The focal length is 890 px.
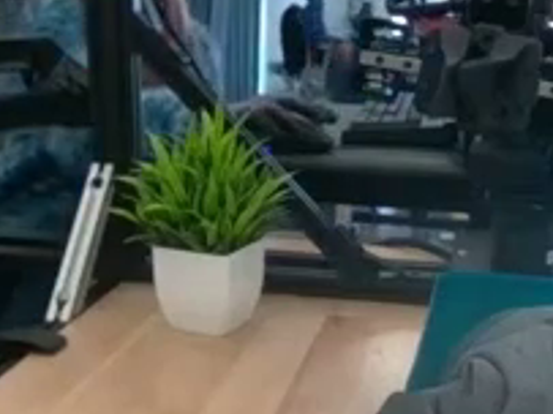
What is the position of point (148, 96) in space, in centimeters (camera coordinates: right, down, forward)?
(-11.4, -9.9, 83.3)

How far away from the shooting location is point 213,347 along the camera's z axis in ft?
2.193

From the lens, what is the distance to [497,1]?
23.65 inches

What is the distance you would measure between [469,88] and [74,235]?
1.257 feet

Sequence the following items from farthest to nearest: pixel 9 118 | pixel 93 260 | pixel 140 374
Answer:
pixel 9 118, pixel 93 260, pixel 140 374

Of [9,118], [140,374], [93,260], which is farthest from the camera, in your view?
[9,118]

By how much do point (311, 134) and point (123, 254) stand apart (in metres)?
0.355

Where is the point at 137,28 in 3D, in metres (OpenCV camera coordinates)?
(-0.118, -0.153, 0.796)

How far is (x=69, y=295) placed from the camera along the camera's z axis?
740mm

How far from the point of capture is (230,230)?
0.683m

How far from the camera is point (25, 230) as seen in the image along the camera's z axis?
935mm

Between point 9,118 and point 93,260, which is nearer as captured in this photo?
point 93,260

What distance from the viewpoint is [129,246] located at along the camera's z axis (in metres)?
0.813

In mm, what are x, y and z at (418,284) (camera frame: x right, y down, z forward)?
(128, 70, 784)

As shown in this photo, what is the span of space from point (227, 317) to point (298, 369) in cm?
8.9

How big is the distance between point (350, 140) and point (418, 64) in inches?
20.63

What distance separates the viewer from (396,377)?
61.7 cm

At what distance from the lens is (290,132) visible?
108.7 centimetres

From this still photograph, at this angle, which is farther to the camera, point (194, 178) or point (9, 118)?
point (9, 118)

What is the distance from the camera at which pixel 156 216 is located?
2.237 ft

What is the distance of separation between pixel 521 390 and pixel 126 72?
1.593 feet

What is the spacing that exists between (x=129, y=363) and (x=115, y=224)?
19.5 centimetres
